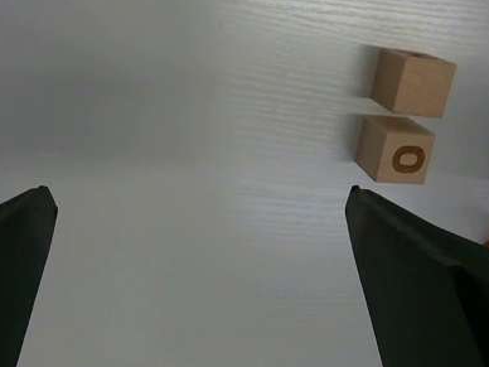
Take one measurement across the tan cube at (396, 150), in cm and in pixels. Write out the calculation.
Real size ~ 3.9 cm
Endpoints: (360, 142), (430, 158)
Size in the image = sqrt((430 - 360)**2 + (158 - 142)**2) = 72 px
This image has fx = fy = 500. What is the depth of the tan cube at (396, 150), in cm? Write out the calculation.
Distance from the camera = focal length * real size / size in the image = 500 * 3.9 / 72 = 27.1 cm
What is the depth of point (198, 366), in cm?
33.6
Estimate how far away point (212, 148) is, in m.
0.285
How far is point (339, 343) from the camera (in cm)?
34.3
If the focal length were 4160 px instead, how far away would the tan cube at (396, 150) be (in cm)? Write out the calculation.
Distance from the camera = focal length * real size / size in the image = 4160 * 3.9 / 72 = 225.3 cm
